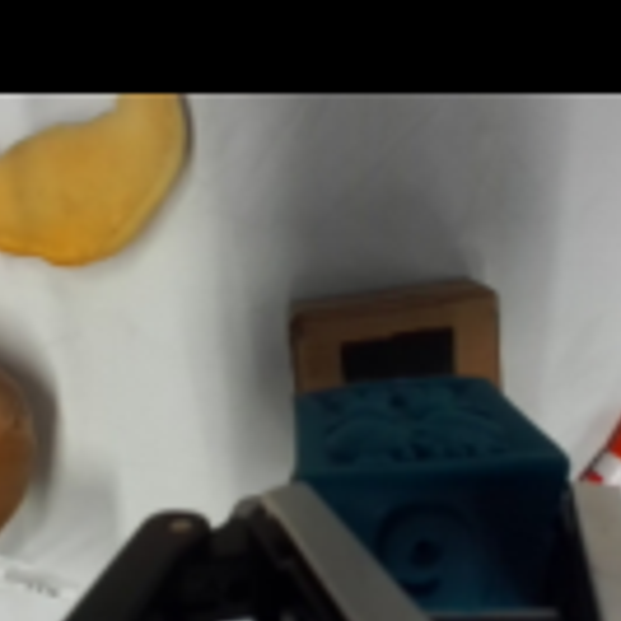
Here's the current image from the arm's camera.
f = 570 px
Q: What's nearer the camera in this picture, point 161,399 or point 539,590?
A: point 539,590
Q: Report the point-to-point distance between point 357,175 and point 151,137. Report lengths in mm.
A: 89
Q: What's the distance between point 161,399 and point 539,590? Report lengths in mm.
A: 201
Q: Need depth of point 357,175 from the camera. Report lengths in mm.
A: 264
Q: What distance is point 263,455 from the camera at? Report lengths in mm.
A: 282
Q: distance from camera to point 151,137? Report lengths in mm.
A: 233
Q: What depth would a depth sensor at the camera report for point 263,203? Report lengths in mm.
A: 264
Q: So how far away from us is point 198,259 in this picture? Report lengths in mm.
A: 266
